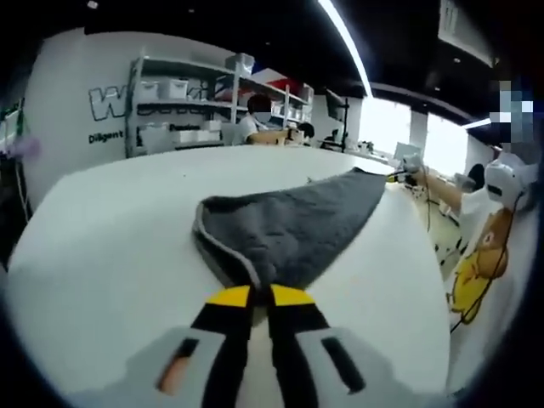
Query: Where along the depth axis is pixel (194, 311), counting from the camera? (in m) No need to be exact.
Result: About 0.1 meters.
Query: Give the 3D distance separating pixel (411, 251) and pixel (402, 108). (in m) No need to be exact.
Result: Roughly 6.6 meters.
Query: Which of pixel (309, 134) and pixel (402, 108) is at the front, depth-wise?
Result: Pixel (309, 134) sits closer.
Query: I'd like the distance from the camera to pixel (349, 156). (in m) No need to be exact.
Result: I'd estimate 1.6 meters.
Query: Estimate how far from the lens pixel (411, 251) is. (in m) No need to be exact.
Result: Close to 0.2 meters.
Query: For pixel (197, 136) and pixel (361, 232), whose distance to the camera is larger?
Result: Pixel (197, 136), it's more distant.
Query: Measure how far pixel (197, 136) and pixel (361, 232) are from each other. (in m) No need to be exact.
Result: Just about 2.4 meters.
